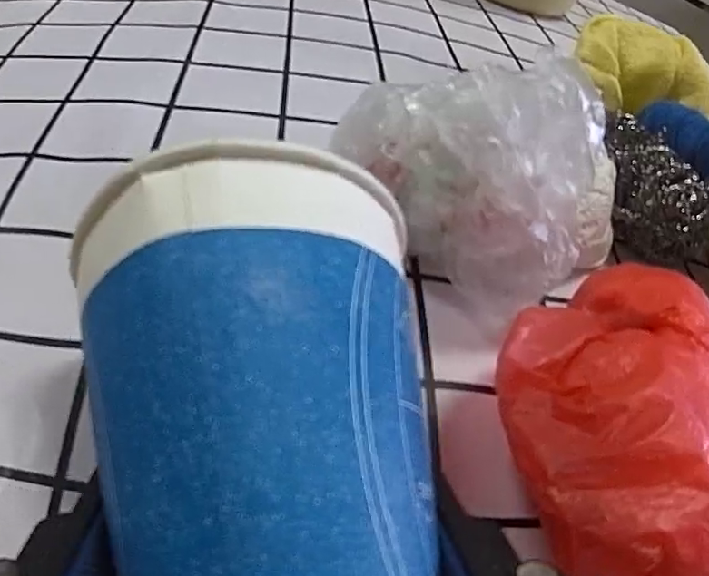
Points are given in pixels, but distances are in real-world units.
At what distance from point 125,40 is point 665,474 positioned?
0.28 meters

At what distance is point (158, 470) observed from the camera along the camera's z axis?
0.248 feet

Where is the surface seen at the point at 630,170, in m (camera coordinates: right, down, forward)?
(0.112, -0.047, 0.199)

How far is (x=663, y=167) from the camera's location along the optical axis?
195mm

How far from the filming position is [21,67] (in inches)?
8.27

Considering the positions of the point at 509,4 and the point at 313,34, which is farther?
the point at 509,4

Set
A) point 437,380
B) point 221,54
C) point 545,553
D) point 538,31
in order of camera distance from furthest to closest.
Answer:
point 538,31 > point 221,54 > point 437,380 > point 545,553

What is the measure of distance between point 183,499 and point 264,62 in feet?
0.72

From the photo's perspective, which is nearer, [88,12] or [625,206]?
[625,206]

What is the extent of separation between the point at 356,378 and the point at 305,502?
0.02 metres

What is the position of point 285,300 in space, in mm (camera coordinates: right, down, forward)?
(-10, 2, 84)

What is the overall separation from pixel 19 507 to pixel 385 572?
0.08m

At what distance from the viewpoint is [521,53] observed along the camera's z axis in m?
0.32

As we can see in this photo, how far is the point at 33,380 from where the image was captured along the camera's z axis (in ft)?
0.40

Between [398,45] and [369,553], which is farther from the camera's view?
[398,45]

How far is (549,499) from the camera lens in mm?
95

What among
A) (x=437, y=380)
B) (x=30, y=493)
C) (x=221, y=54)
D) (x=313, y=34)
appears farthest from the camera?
(x=313, y=34)

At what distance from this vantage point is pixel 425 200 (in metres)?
0.15

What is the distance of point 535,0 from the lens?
0.37 metres

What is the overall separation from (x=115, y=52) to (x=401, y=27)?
16.5 cm

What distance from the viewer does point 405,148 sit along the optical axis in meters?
0.15

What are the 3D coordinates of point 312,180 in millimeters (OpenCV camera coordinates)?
(-7, -19, 94)

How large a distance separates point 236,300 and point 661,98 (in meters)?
0.28
